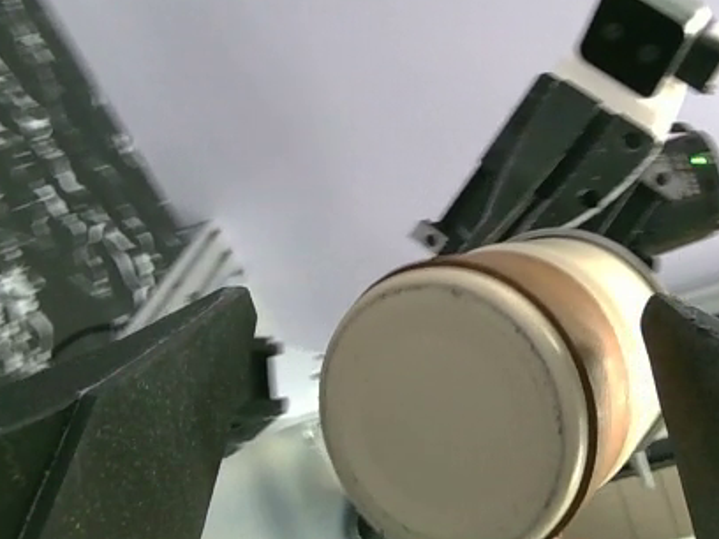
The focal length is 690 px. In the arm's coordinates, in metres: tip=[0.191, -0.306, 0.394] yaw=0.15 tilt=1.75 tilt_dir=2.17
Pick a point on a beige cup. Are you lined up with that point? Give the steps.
Beige cup: pixel (490, 393)
Spot straight below the gripper: (446, 308)
Error right in the picture ≈ 0.015 m
Error up in the picture ≈ -0.012 m
Picture right, in the arm's axes = (cos(yaw), sin(yaw)) = (cos(0.15), sin(0.15)) = (0.989, 0.149)
Picture up, in the arm's axes = (-sin(yaw), cos(yaw)) = (-0.149, 0.989)
Move = error right × picture right + error up × picture up = 0.015 × (0.989, 0.149) + (-0.012) × (-0.149, 0.989) = (0.017, -0.010) m
Target = tip + move = (0.191, -0.306) + (0.017, -0.010) = (0.208, -0.316) m
Length of the move = √(0.017² + (-0.010)²) = 0.01972 m
Lined up (within 0.02 m)? 0.01972 < 0.02, so yes
